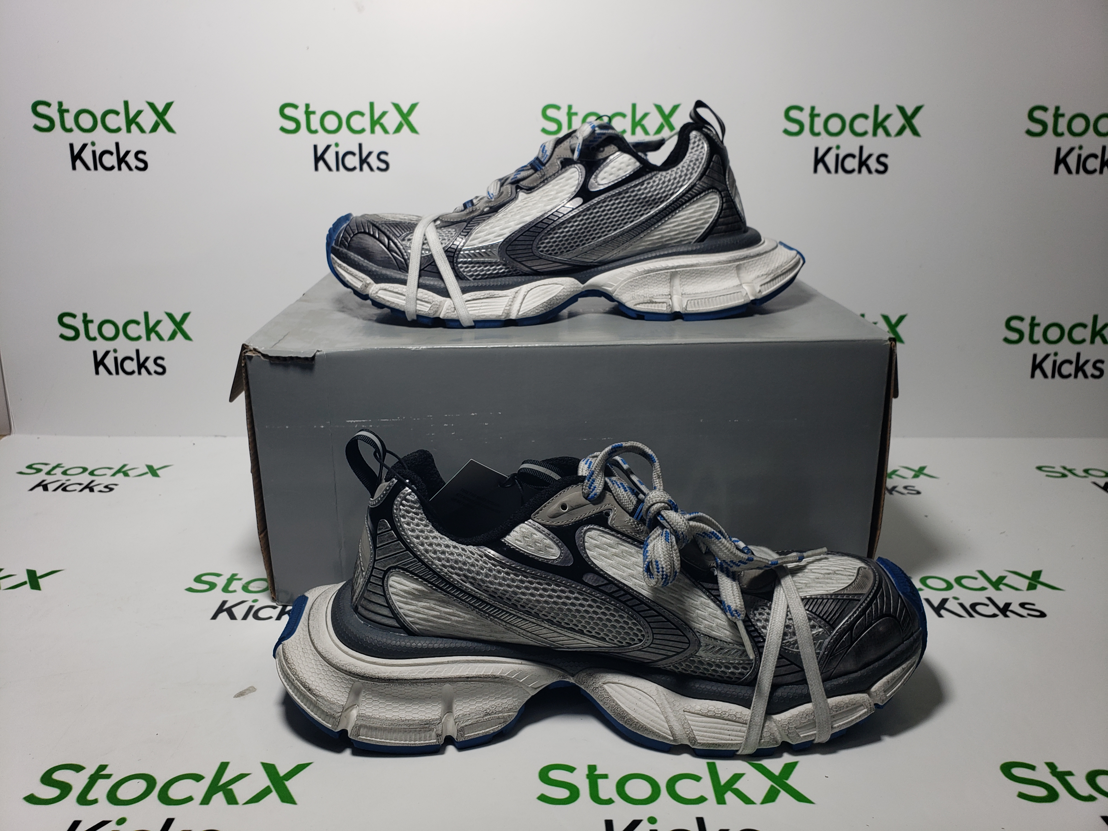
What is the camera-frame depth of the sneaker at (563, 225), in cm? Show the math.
Opposite edges: (340, 282), (742, 203)
Real size across the view ~ 27.8 cm
Apparent size = sqrt((742 - 340)**2 + (282 - 203)**2) = 410 px
Focal length ~ 830 px
Depth = focal length * real size / apparent size = 830 * 27.8 / 410 = 56.3 cm
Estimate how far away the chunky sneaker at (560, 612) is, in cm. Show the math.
Opposite edges: (293, 600), (924, 628)
Real size across the view ~ 32.7 cm
Apparent size = sqrt((924 - 293)**2 + (628 - 600)**2) = 632 px
Depth = focal length * real size / apparent size = 830 * 32.7 / 632 = 42.9 cm
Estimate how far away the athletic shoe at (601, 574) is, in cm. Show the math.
Opposite edges: (295, 602), (928, 630)
Real size across the view ~ 32.8 cm
Apparent size = sqrt((928 - 295)**2 + (630 - 602)**2) = 634 px
Depth = focal length * real size / apparent size = 830 * 32.8 / 634 = 42.9 cm
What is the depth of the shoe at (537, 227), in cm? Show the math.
Opposite edges: (330, 271), (737, 188)
Real size across the view ~ 28.2 cm
Apparent size = sqrt((737 - 330)**2 + (271 - 188)**2) = 415 px
Depth = focal length * real size / apparent size = 830 * 28.2 / 415 = 56.4 cm
